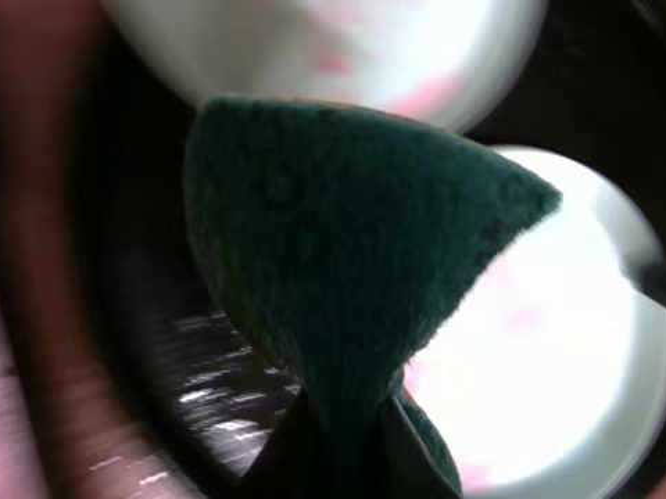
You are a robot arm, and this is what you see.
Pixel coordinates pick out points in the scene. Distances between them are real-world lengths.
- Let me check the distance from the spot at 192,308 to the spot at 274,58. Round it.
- 0.11 meters.
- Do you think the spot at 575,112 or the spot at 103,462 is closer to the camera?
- The spot at 103,462.
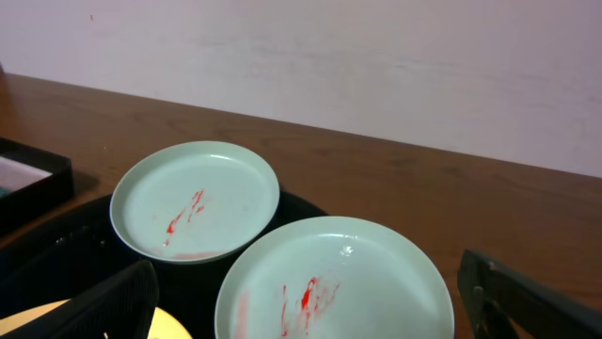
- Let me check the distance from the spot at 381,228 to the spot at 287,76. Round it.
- 0.38 meters.
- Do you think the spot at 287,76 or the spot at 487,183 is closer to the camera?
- The spot at 487,183.
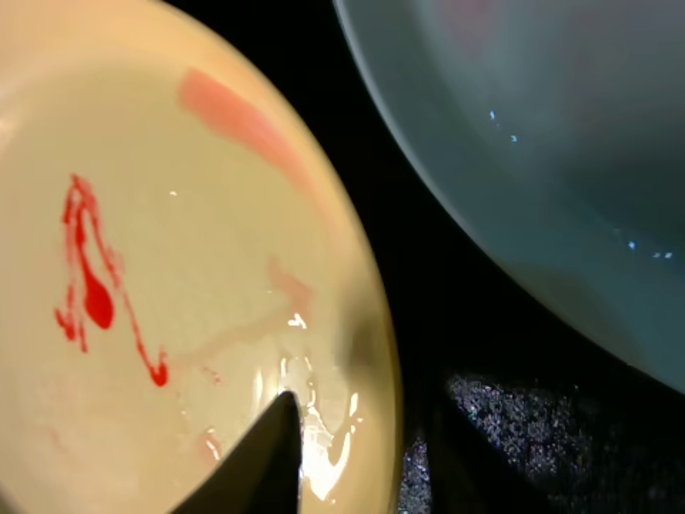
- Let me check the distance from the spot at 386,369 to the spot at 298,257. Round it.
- 0.03 meters.
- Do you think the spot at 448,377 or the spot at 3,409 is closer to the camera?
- The spot at 448,377.
